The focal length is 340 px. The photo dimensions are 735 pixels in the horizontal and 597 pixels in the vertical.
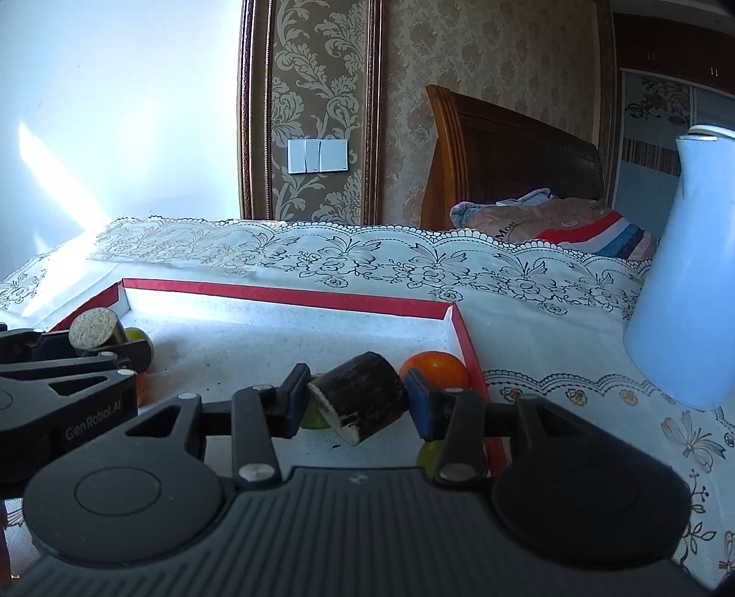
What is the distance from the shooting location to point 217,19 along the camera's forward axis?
23.01 inches

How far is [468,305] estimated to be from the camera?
323 millimetres

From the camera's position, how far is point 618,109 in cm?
207.7

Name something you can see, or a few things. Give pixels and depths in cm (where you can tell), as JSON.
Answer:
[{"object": "tilted dark chunk", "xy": [363, 395], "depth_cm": 11.6}, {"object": "orange", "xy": [433, 368]}]

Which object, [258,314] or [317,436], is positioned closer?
[317,436]

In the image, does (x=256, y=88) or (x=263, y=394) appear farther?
(x=256, y=88)

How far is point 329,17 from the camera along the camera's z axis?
69.5cm

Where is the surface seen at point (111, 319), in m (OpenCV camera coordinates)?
(-0.129, 0.015, 0.147)

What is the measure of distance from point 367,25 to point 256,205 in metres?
0.612

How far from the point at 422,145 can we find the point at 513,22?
2.974 feet

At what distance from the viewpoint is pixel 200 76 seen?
2.099 ft

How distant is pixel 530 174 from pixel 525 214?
0.455m

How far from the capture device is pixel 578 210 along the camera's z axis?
1.258m

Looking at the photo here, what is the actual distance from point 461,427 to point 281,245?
429 millimetres

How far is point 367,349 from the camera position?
25.5 cm

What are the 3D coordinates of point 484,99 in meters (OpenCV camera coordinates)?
(0.526, -0.781, 1.176)

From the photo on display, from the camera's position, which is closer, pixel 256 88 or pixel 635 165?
pixel 256 88

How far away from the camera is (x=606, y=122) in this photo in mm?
1928
